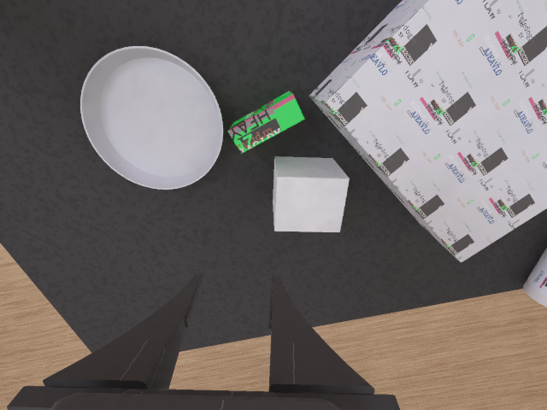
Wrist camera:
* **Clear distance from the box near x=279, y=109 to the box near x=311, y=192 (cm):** 3.1
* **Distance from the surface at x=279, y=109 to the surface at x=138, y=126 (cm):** 16.2
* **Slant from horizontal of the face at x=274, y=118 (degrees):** 0
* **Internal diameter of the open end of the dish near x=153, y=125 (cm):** 13.8
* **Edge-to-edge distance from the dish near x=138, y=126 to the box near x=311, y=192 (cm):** 6.0
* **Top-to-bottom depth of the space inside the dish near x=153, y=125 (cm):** 1.9
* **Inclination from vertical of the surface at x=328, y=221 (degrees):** 90
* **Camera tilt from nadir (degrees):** 26
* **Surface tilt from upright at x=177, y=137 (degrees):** 90
